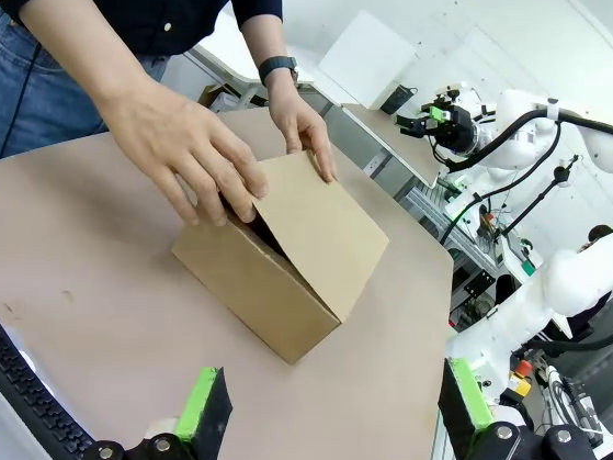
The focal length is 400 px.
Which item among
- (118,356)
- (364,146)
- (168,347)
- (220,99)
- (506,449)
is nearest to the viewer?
(506,449)

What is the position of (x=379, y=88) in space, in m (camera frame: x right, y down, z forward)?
(0.389, -0.754, 2.003)

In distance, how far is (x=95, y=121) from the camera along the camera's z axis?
551 mm

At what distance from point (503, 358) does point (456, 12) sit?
9.113 ft

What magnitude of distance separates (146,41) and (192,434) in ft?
1.84

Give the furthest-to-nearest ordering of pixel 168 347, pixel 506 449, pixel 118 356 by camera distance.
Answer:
pixel 168 347, pixel 118 356, pixel 506 449

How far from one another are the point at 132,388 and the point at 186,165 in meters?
0.19

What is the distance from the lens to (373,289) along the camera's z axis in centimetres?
62.1

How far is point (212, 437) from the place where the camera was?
109 mm

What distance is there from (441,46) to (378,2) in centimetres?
60.0

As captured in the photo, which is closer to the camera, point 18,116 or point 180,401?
point 180,401

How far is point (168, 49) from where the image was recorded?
0.56 metres

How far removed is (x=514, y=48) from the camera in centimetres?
256.9

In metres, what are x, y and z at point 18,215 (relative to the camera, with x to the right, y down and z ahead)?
(-0.280, -0.017, 0.315)

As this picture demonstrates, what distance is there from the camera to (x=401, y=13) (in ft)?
8.99

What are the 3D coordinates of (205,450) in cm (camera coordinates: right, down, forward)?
(-3.0, 6.4, 10.1)

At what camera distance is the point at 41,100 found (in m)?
0.44

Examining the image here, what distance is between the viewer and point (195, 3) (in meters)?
0.50

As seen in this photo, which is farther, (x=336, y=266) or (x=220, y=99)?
(x=220, y=99)

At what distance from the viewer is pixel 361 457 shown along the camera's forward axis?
36.8 centimetres

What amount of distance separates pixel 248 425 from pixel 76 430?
7.64 inches

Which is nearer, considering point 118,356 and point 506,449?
point 506,449

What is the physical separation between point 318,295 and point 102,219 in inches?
9.50
